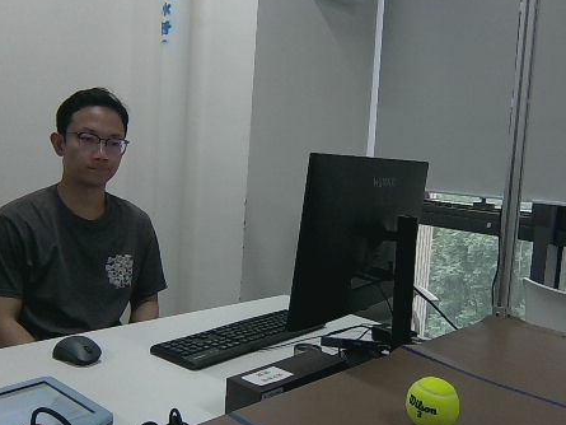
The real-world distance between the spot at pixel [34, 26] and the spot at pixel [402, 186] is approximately 1.77 m.
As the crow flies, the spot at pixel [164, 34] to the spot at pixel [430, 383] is 2.07 m.
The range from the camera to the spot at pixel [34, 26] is 2.37 m.
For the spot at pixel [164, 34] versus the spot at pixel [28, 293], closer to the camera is the spot at pixel [28, 293].
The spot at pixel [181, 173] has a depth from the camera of 2.59 m.
